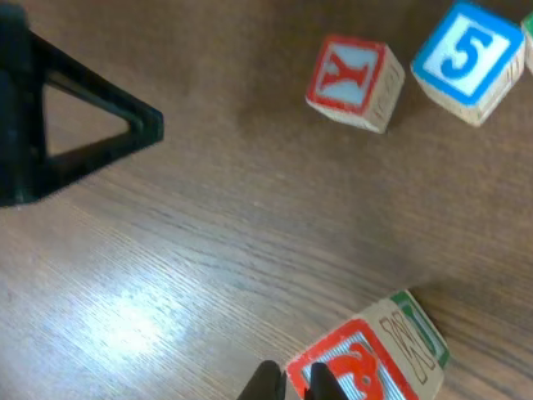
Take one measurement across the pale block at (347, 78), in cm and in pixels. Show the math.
Physical size: about 4.0 cm
Edges: (316, 68), (398, 94)
Apparent size = sqrt((398 - 316)^2 + (94 - 68)^2) = 86 px
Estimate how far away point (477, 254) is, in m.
0.180
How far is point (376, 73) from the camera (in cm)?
17.1
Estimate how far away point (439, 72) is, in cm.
15.9
